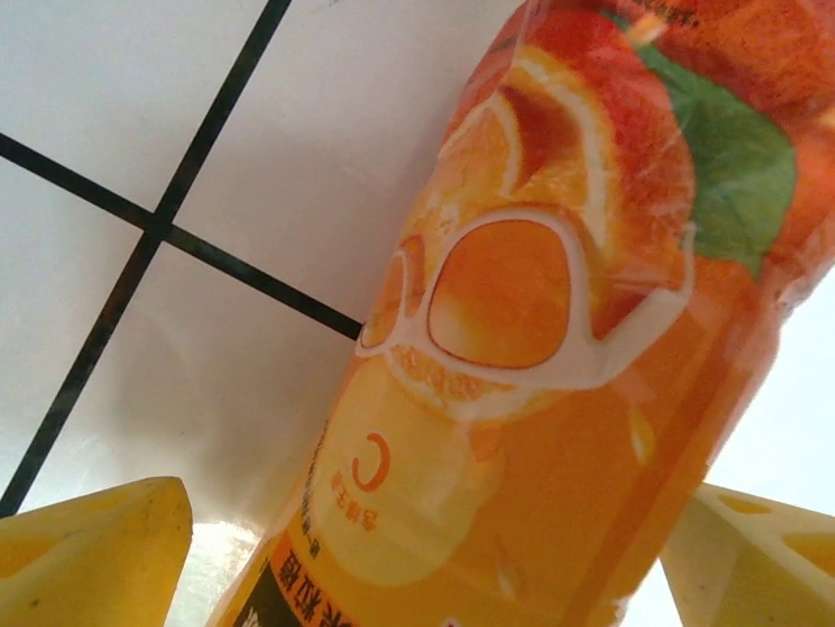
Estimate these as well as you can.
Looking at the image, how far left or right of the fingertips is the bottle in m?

0.022 to the right

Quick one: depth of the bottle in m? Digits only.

0.058

